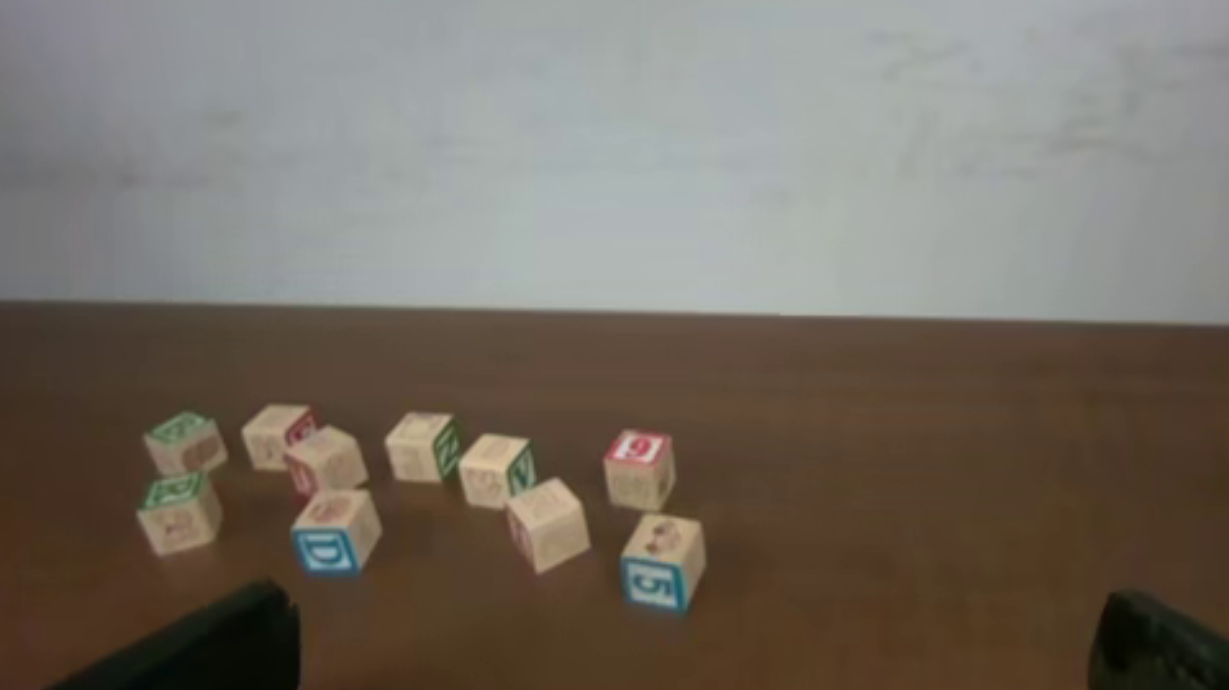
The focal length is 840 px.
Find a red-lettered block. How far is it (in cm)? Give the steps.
Position in the image: (547, 524)
Opposite edges: (530, 488), (566, 559)
Size in the image = √((566 − 530)² + (559 − 488)²) = 80 px
Physical size ≈ 4.0 cm
Depth = focal length × physical size / size in the image = 840 × 4.0 / 80 = 42.0 cm
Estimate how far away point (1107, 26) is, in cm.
52.1
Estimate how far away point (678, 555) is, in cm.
38.2
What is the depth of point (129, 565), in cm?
45.2
